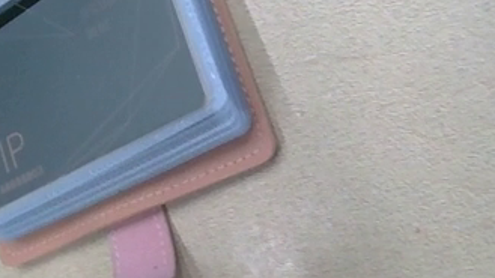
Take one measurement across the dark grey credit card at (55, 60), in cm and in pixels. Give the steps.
Actual span ~ 5.2 cm
Endpoints: (21, 1), (109, 152)
Apparent span = sqrt((109 - 21)**2 + (152 - 1)**2) = 175 px
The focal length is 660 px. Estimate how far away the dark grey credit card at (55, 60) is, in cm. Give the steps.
Distance from the camera = focal length * actual span / apparent span = 660 * 5.2 / 175 = 19.6 cm
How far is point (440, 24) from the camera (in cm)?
16.1
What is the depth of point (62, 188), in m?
0.19
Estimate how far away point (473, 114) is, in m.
0.16
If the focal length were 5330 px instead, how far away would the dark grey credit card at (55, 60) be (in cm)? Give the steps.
Distance from the camera = focal length * actual span / apparent span = 5330 * 5.2 / 175 = 158.4 cm
